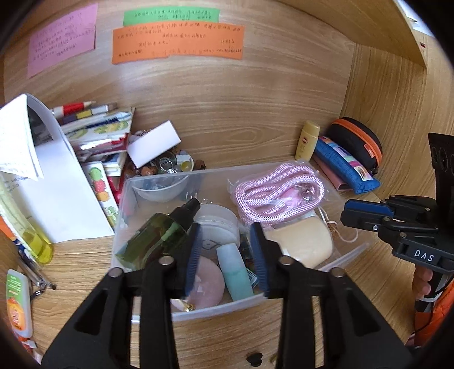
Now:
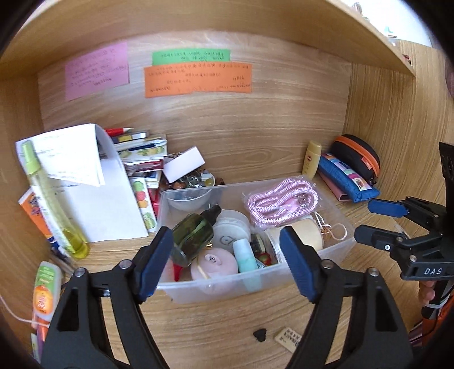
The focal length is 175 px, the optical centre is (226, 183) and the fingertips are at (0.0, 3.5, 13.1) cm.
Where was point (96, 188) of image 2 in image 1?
[37, 181]
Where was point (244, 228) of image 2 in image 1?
[231, 230]
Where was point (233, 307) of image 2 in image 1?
[220, 327]
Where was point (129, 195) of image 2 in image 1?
[84, 186]
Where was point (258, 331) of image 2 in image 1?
[253, 355]
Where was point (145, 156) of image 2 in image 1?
[102, 134]
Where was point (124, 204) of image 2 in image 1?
[80, 197]
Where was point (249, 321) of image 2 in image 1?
[241, 344]
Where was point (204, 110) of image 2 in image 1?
[183, 77]
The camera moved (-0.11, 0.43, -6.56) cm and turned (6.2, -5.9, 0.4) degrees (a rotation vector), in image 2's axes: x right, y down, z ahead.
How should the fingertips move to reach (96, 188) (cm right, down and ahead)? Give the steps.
Same point in image 1: (37, 181)
Lens distortion: too large to triangulate
Depth by eye ≈ 20.7 cm
Right of the camera ≈ -19.3 cm
Down from the camera ≈ 0.7 cm
From the fingertips = (right, down, depth) - fingertips = (-19.3, 0.7, 20.7) - (0.0, 3.5, 13.1) = (-19.3, -2.8, 7.6) cm
Would the fingertips close on that exact spot? no
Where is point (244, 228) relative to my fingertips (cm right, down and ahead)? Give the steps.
Same point in image 1: (231, 230)
Lens distortion: small
Corrected for the turn = (231, 230) rotated by (-6.2, 5.9, -0.4) degrees = (250, 251)
Parallax in y = 251 - 228 = 23 px
Pixels from centre = 251 - 183 = 68 px
Depth = (focal length * move down - pixels from centre * move ahead) / parallax = (175 * 0.43 - 68 * (-6.56)) / 23 = (75.25 - (-446.08)) / 23 = 521.33 / 23 = 22.7 cm
Right of the camera ≈ 2.4 cm
Down from the camera ≈ 6.0 cm
From the fingertips = (right, down, depth) - fingertips = (2.4, 6.0, 22.7) - (0.0, 3.5, 13.1) = (2.4, 2.5, 9.6) cm
Would the fingertips close on that exact spot? no
